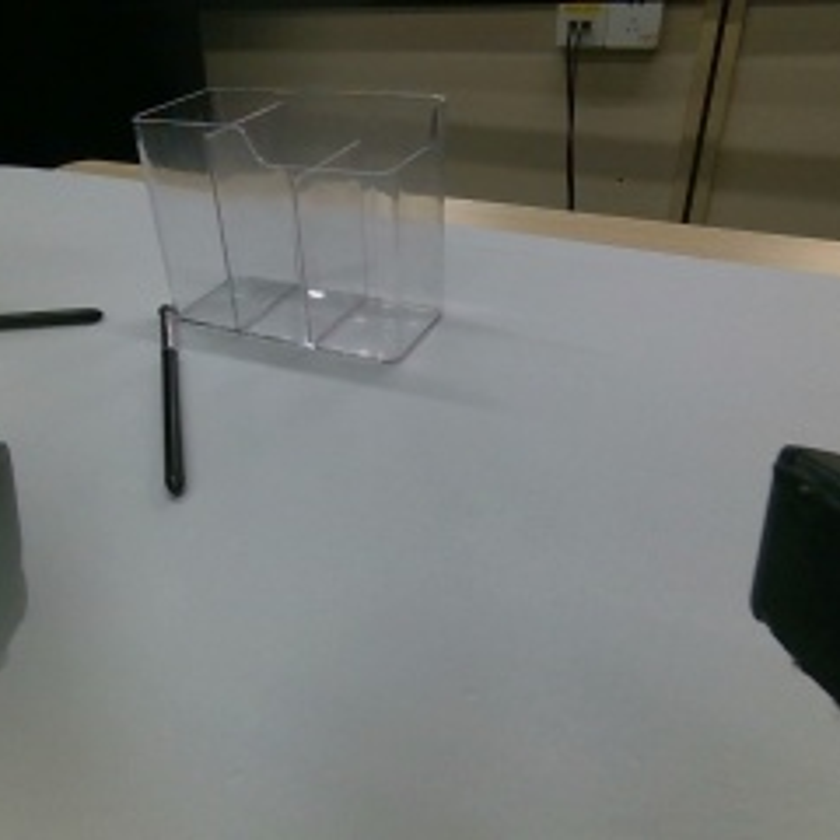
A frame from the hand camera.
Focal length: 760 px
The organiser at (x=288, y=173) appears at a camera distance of 12.0 inches.
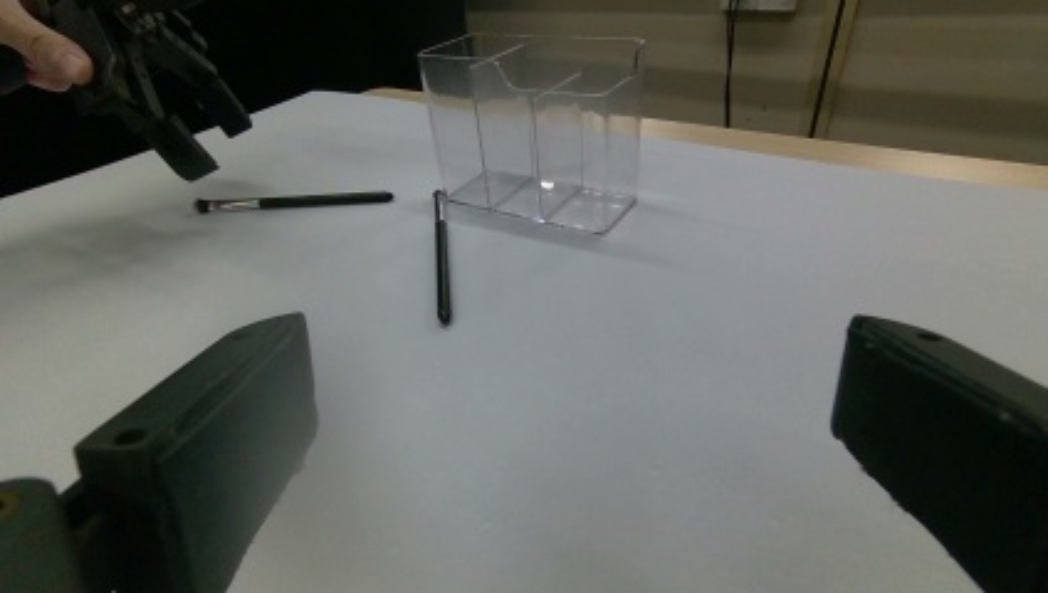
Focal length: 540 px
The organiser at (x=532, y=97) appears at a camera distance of 11.7 inches.
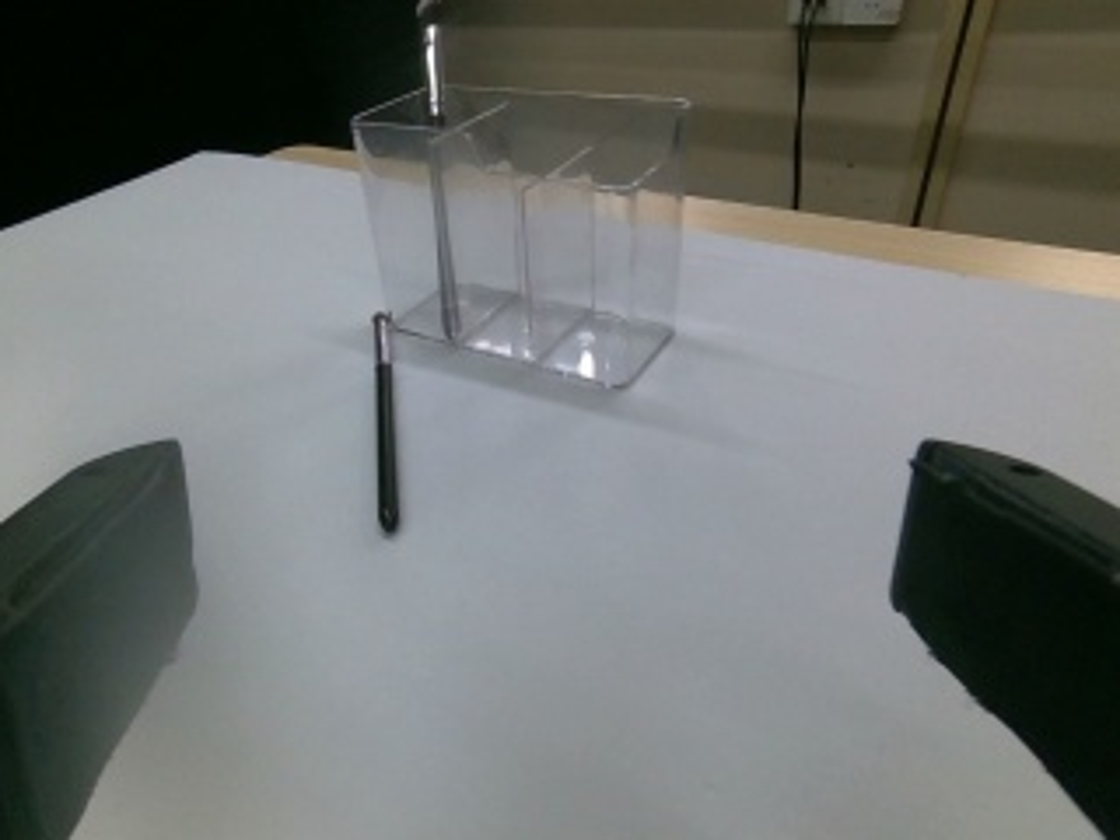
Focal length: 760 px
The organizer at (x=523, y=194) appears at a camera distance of 11.2 inches.
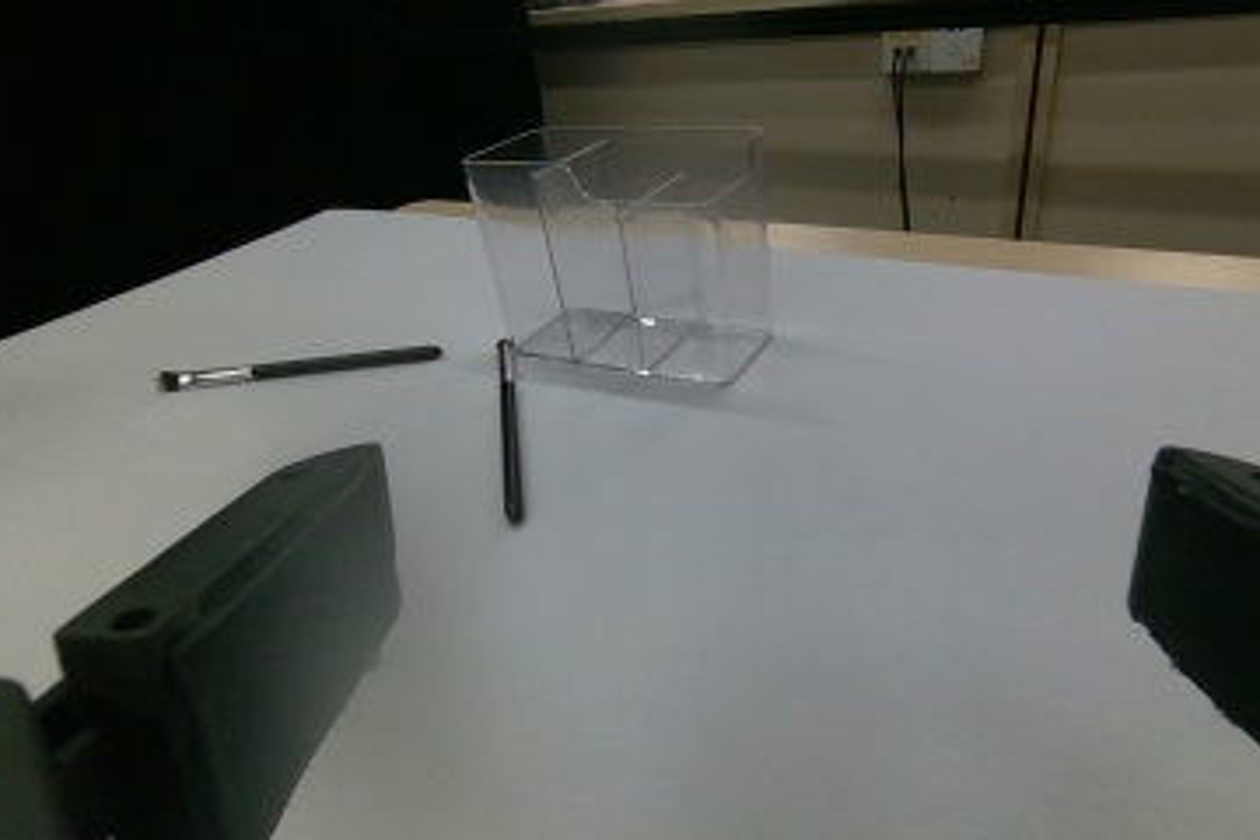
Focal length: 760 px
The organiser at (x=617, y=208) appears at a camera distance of 12.4 inches.
